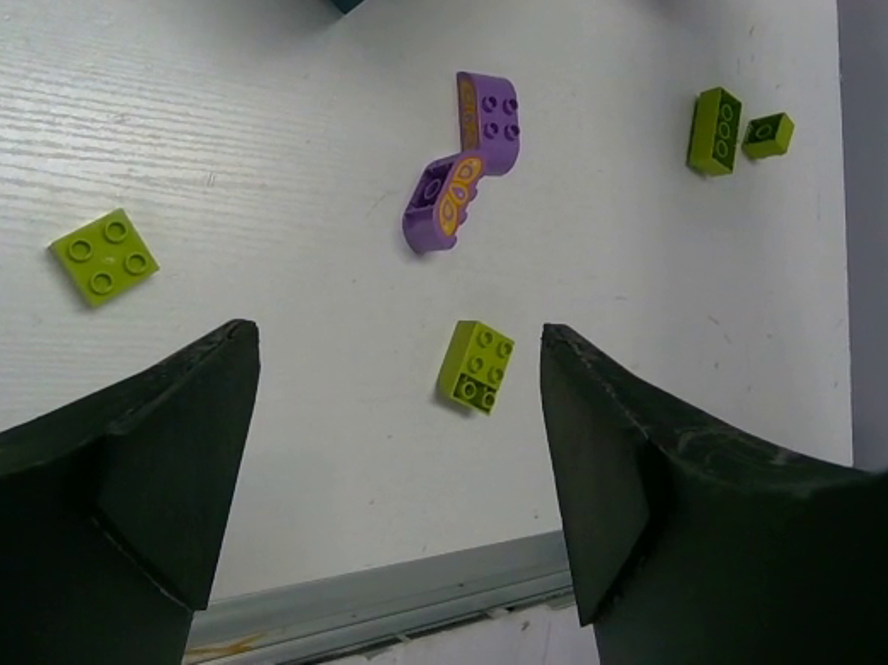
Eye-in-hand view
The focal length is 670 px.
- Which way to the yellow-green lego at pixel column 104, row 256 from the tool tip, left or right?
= left
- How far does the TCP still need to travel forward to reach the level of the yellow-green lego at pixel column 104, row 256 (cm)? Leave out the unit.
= 9.8
